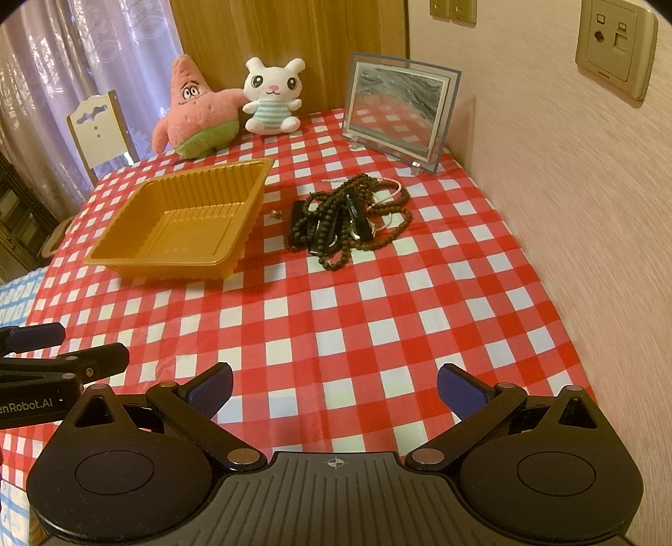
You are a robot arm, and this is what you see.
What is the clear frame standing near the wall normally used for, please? Displaying a photo or picture
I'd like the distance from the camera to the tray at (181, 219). The distance between the camera and the tray at (181, 219) comes out to 47.7 centimetres.
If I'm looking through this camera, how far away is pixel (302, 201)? The camera is separated from pixel (302, 201) by 42.2 centimetres.
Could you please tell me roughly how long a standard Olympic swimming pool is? 50 metres
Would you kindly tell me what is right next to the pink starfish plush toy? A white plush toy with a striped body is right next to it.
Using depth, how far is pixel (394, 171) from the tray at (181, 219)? A string stretched from pixel (394, 171) to the tray at (181, 219) would measure 36.2 centimetres.
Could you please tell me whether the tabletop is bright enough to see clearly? Yes, the tabletop is well lit and easy to see.
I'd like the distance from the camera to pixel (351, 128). From where the picture was taken, pixel (351, 128) is about 52.3 centimetres away.
